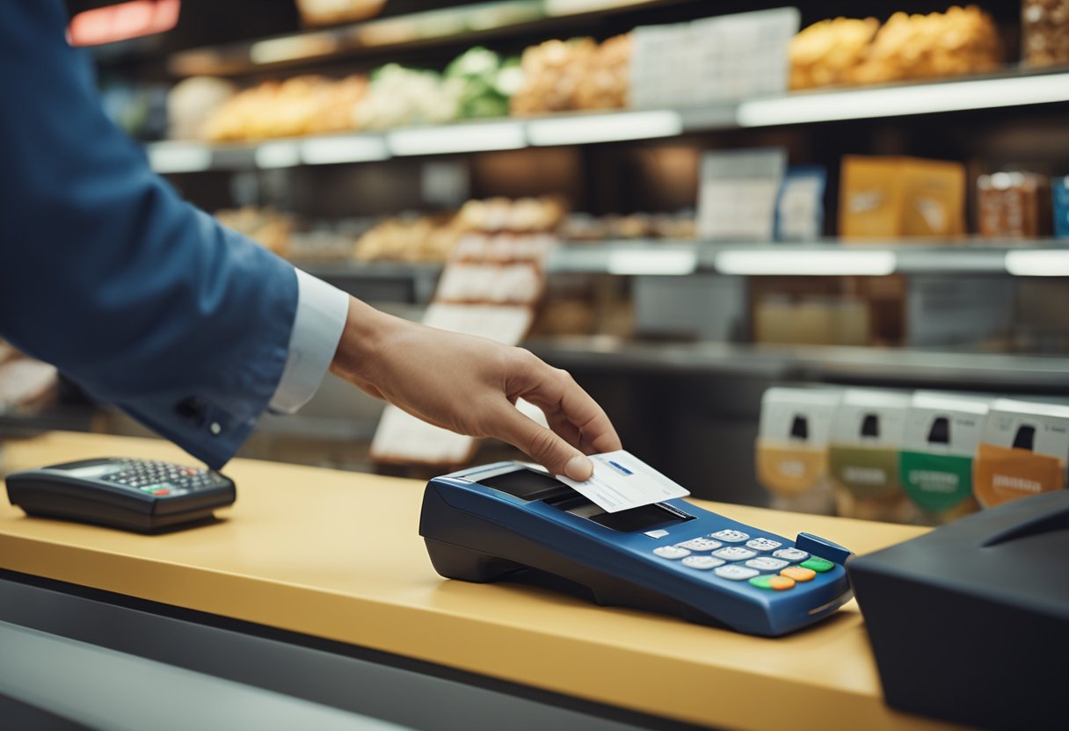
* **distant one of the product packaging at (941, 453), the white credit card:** product packaging
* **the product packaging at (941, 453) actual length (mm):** 87
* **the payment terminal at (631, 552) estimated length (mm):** 211
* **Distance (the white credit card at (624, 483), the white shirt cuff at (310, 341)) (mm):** 171
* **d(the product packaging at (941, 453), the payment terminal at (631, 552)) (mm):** 390
